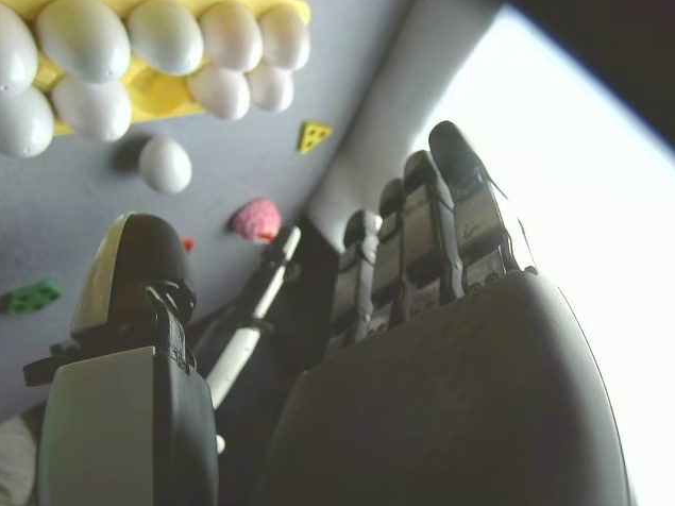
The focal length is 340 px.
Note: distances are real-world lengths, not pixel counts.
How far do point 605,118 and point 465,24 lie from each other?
0.494ft

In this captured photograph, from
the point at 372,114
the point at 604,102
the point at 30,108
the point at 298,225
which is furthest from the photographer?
the point at 298,225

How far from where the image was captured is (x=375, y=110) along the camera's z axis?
0.415m

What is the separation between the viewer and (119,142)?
0.252m

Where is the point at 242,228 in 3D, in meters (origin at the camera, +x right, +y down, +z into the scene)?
(-0.118, -0.031, 0.440)

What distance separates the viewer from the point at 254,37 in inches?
7.81

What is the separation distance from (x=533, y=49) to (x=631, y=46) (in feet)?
0.240

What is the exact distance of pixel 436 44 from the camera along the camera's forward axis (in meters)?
0.338

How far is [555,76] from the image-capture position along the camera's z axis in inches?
11.58

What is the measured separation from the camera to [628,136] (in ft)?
0.926

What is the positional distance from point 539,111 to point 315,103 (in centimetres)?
21.6

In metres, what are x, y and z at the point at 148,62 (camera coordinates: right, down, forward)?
(-0.095, -0.096, 0.180)

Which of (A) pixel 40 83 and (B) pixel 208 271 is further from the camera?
(B) pixel 208 271

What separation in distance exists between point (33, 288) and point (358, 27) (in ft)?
1.189

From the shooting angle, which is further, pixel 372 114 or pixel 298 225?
pixel 298 225

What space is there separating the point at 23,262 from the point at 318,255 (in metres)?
0.377

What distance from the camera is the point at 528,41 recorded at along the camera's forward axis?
0.294 m

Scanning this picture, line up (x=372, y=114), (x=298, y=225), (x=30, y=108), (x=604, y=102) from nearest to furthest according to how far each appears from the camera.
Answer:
(x=30, y=108) < (x=604, y=102) < (x=372, y=114) < (x=298, y=225)

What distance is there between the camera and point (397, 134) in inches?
16.38

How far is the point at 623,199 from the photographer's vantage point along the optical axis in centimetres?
30.6

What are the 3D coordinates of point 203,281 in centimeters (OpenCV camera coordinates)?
(-20.6, 4.4, 54.6)

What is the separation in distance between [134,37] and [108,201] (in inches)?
6.26

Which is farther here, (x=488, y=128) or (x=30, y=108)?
(x=488, y=128)
